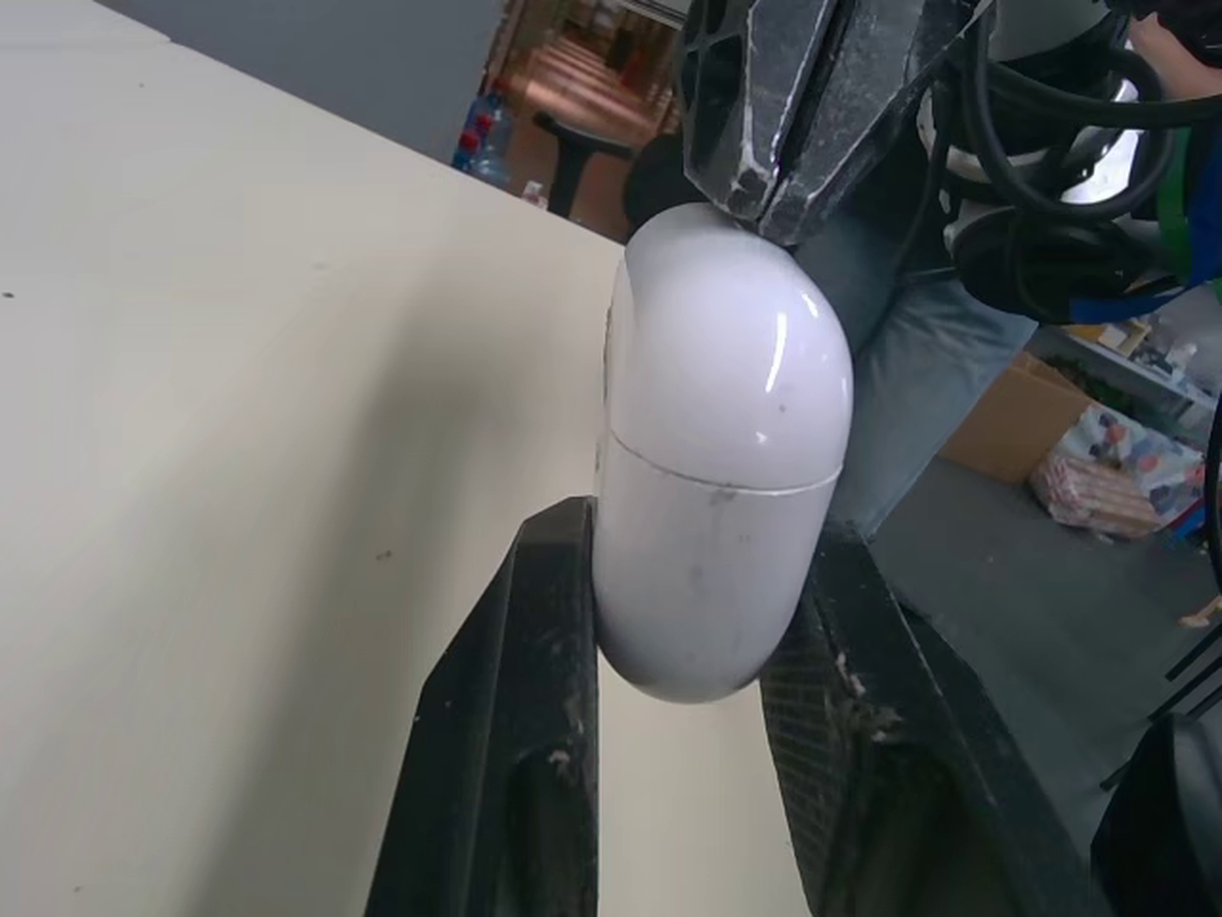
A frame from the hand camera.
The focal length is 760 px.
Can you estimate how long the case is?
4.4 cm
Jaw opening for the case?
2.1 cm
At what distance from the camera does the case appear?
6.1 cm
